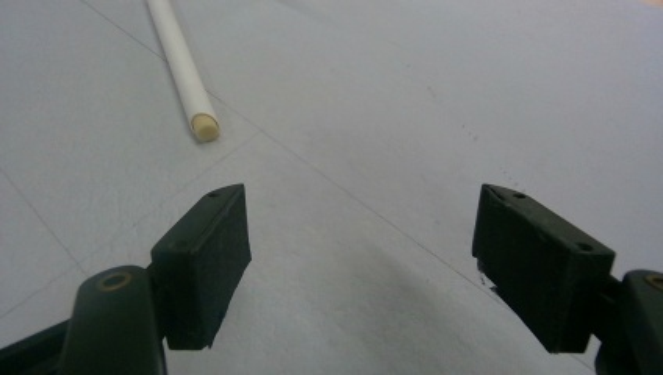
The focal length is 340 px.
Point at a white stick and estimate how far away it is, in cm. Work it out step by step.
Pixel: (186, 86)
Edge pixels: (170, 73), (194, 65)
Apparent span = √((194 - 170)² + (73 - 65)²) = 25 px
Real span ≈ 1.3 cm
Distance from the camera = focal length × real span / apparent span = 340 × 1.3 / 25 = 17.7 cm
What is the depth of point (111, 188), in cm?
14.4
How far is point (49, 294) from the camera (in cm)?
11.8
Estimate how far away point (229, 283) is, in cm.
8.2
